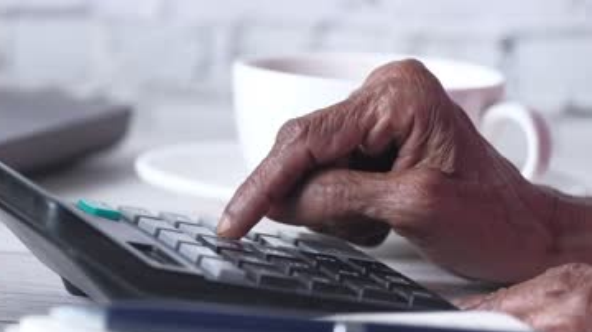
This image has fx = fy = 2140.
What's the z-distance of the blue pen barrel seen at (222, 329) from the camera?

~0.547 metres

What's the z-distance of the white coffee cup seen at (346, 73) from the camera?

~0.850 metres

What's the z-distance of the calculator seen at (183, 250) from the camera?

~0.627 metres

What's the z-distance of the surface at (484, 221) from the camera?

~0.686 metres

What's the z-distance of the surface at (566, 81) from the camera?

~1.154 metres

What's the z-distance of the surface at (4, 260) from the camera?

~0.742 metres

